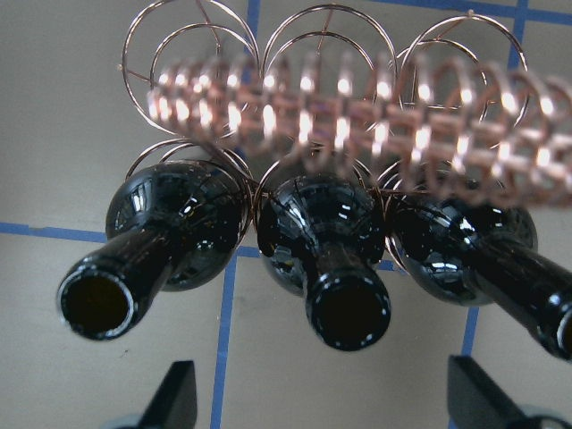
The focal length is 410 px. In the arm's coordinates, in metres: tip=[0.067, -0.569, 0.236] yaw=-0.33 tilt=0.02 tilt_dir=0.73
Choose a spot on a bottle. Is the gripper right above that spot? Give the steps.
Bottle: at (177, 216)
Going straight down, the gripper lands at: (299, 258)
Offset right in the image ≈ -0.063 m
Offset up in the image ≈ 0.057 m
Image right, in the arm's axes = (cos(yaw), sin(yaw)) = (cos(-0.33), sin(-0.33)) = (0.946, -0.324)
Image up, in the arm's axes = (-sin(yaw), cos(yaw)) = (0.324, 0.946)
Move = offset right · image right + offset up · image up = -0.063 · (0.946, -0.324) + 0.057 · (0.324, 0.946) = (-0.041, 0.074) m
New position = tip + move = (0.067, -0.569) + (-0.041, 0.074) = (0.026, -0.495) m
Length of the move = √((-0.041)² + 0.074²) = 0.085 m
Lined up (within 0.02 m)? 0.085 ≥ 0.02, so no
